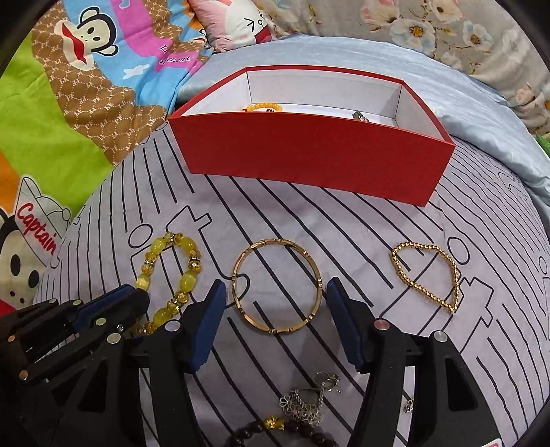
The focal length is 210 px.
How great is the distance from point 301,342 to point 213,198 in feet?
0.43

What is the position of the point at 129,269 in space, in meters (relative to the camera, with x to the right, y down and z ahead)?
(-0.119, 0.031, 0.140)

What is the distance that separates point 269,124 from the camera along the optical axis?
5.24 inches

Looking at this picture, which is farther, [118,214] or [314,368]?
[118,214]

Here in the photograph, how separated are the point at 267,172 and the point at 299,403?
0.17 m

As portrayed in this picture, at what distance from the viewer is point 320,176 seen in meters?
0.16

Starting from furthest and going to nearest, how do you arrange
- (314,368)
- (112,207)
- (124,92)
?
(124,92) > (112,207) > (314,368)

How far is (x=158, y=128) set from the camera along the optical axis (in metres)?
0.29

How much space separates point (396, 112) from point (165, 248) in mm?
328

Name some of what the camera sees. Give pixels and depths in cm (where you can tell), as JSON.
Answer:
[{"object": "pink cartoon pillow", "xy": [237, 24]}, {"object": "pale blue satin quilt", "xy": [343, 51]}, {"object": "grey sheet", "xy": [343, 234], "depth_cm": 14.3}]

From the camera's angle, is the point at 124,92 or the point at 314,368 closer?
the point at 314,368

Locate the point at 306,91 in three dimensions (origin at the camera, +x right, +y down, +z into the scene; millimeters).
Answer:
(43, -199, 256)

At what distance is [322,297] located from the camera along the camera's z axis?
0.12 metres

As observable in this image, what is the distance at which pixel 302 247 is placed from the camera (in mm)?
140

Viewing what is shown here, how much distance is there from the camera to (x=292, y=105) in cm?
27.3

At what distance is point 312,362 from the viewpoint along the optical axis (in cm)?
10.0

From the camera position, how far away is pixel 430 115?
0.437 ft

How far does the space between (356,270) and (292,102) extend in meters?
0.26
